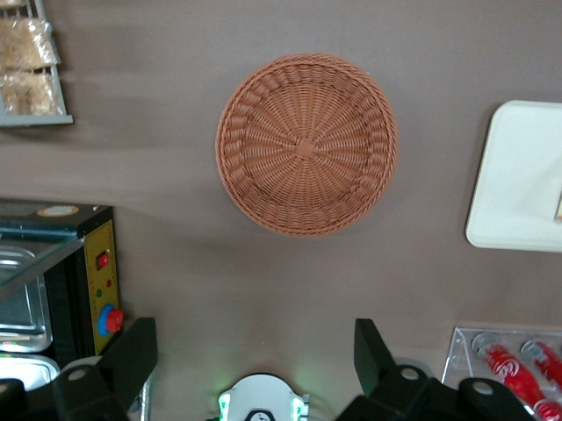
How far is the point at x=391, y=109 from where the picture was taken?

roughly 52.7 cm

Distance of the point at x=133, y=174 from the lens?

roughly 61.4 cm

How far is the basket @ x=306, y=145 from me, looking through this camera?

roughly 59.0 cm

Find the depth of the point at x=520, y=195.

roughly 62.5 cm

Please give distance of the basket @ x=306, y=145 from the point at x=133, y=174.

roughly 31.5 cm

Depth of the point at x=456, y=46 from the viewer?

roughly 55.4 cm

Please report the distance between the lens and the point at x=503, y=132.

roughly 59.1 cm

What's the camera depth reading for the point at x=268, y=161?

roughly 59.9 cm

